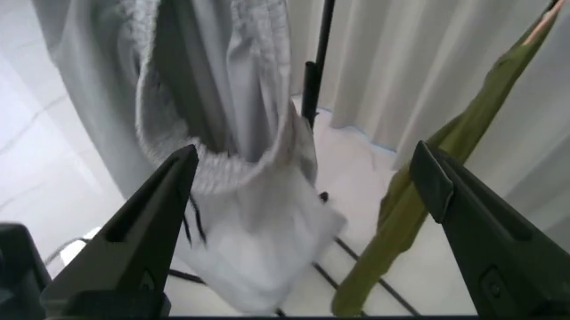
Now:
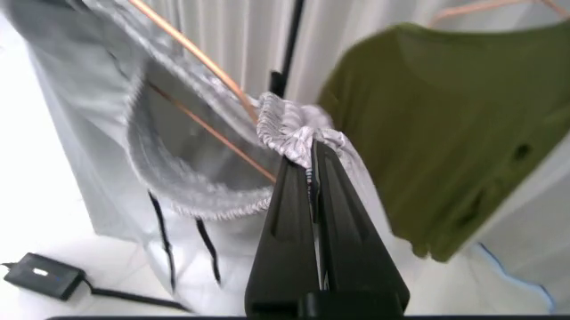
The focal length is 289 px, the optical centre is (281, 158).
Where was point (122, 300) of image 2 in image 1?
[174, 277]
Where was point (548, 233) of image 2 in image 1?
out of view
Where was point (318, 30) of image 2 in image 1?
[358, 19]
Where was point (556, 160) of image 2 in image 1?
out of view
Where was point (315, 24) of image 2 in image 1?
[356, 13]
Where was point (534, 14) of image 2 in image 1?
out of view
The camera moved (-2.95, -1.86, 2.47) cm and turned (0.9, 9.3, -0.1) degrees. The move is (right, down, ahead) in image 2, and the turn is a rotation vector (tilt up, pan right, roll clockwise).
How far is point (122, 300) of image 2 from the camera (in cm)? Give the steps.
In image 1: (174, 277)
Lens distortion: small
Corrected for the turn = (174, 277) rotated by (-0.9, -9.3, 0.1) degrees = (115, 292)
Parallax in y = 292 - 300 = -8 px, too small to triangulate
Depth ≈ 94.6 cm
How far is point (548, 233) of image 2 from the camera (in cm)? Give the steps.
In image 1: out of view, so can't triangulate
Depth ≈ 103.9 cm
